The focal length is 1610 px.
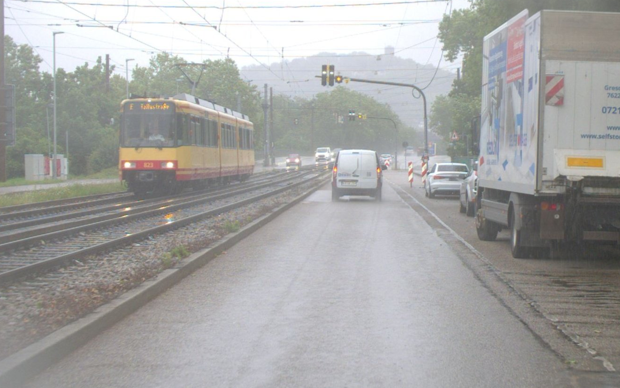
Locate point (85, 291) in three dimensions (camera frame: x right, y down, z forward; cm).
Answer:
(-239, 103, 1716)

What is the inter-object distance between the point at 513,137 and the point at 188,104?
32495 millimetres

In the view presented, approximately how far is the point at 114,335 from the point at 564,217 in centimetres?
1031

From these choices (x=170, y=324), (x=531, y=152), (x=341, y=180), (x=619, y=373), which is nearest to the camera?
(x=170, y=324)

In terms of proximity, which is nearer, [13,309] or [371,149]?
[13,309]

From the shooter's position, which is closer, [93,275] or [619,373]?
[93,275]

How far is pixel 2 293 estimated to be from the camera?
17011 mm

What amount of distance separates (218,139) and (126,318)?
164 ft

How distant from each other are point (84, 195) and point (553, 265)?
1278 inches

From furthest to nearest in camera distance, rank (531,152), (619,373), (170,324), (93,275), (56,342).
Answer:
(531,152), (619,373), (93,275), (170,324), (56,342)

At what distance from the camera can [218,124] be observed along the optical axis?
210 ft

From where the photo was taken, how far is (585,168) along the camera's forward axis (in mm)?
22061

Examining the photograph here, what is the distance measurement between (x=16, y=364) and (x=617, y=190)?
13.0m

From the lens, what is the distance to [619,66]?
22066 millimetres

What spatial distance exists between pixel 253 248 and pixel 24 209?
62.1 feet

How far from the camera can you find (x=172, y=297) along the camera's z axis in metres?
17.3

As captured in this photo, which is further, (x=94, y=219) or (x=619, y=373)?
(x=94, y=219)

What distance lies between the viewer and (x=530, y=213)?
2450 centimetres

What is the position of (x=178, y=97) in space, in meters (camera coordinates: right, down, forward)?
(-4.74, -3.43, 57.86)

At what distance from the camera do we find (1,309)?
14969 millimetres

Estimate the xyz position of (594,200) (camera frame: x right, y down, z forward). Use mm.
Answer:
(3938, 93, 22149)

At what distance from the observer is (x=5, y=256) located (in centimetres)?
2375

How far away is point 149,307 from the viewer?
51.2ft
